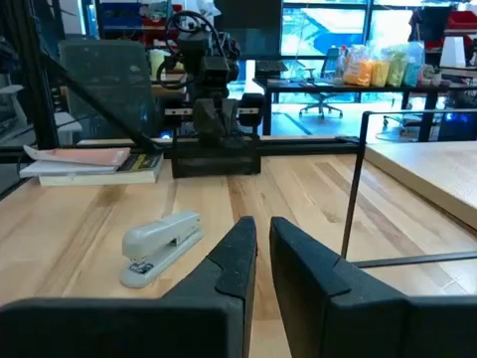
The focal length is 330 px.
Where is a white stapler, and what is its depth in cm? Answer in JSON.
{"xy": [157, 242], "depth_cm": 36.1}
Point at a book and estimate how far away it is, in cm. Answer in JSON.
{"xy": [139, 170], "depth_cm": 59.9}
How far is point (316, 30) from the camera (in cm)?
379.4
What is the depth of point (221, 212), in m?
0.485
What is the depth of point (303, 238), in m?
0.087
